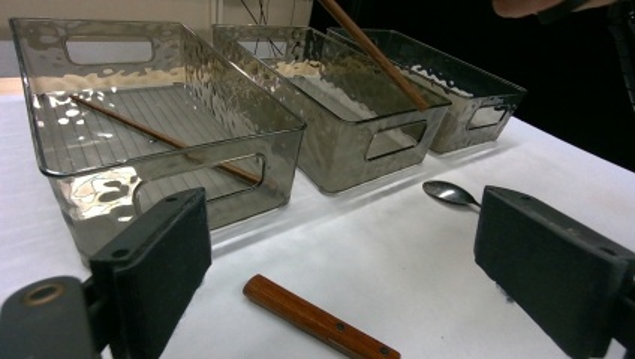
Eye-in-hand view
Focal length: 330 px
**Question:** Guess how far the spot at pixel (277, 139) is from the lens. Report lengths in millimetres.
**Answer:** Roughly 223 mm from the viewpoint.

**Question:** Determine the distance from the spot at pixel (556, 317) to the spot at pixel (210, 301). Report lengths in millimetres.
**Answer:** Somewhere around 176 mm.

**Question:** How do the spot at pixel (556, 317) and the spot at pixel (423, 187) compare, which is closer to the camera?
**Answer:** It looks like the spot at pixel (556, 317) is nearer.

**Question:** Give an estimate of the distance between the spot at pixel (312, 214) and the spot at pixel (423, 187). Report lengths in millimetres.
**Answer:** Best guess: 131 mm.

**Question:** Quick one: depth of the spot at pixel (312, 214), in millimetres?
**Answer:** Roughly 275 mm.

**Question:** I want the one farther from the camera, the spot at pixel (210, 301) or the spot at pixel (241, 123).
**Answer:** That's the spot at pixel (241, 123).

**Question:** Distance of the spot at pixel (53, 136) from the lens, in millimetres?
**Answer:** It's about 290 mm away.

